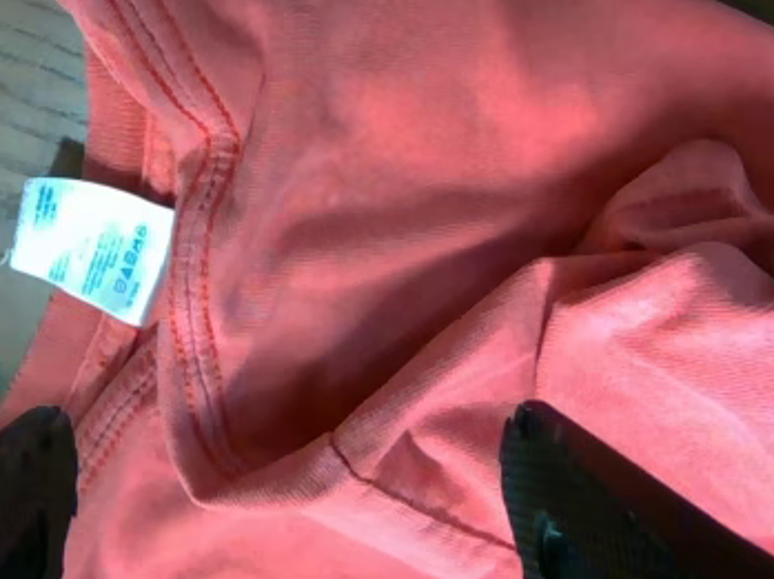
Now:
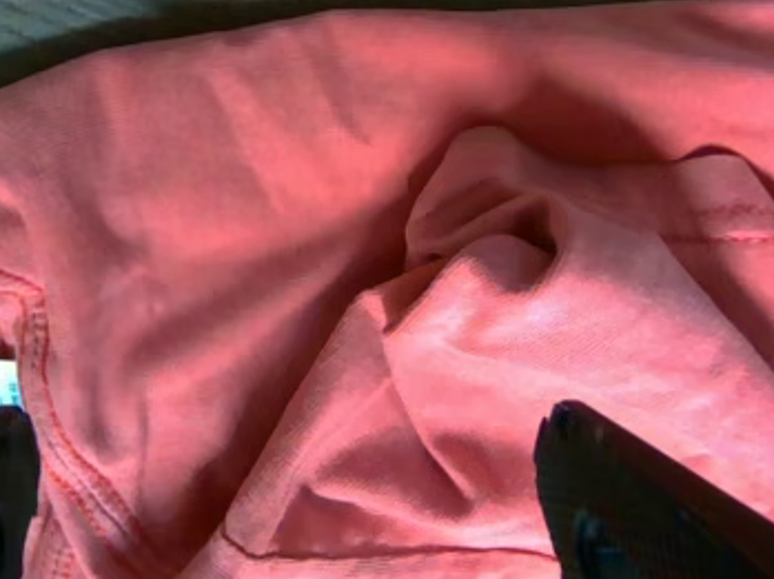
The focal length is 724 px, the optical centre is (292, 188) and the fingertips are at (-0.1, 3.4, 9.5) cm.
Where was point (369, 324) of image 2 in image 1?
[535, 291]
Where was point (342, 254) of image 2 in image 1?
[522, 214]
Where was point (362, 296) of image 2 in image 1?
[541, 261]
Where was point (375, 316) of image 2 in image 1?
[544, 285]
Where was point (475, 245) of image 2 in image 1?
[703, 246]
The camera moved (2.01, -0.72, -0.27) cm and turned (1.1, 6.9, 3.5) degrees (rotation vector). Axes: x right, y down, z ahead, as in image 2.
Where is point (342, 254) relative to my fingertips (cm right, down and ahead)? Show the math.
Match in image 1: (522, 214)
Lens distortion: small
Without the rotation = (522, 214) rotated by (-1.1, -6.9, -3.5) degrees = (431, 216)
Shift in x = 431 − 342 = 89 px
Pixels from centre = 431 − 292 = 139 px
Depth = (focal length × move right − pixels from centre × move ahead) ÷ shift = (724 × 2.01 − 139 × (-0.27)) ÷ 89 = (1455.24 − (-37.53)) ÷ 89 = 1492.77 ÷ 89 = 16.8 cm
Right of the camera = (x − centre x) × depth ÷ focal length = (342 − 292) × 16.8 ÷ 724 = 1.2 cm
Down from the camera = (y − centre y) × depth ÷ focal length = (254 − 188) × 16.8 ÷ 724 = 1.5 cm
From the fingertips = (right, down, depth) − fingertips = (1.2, 1.5, 16.8) − (-0.1, 3.4, 9.5) = (1.3, -1.9, 7.3) cm
Is that point where the fingertips would close? no
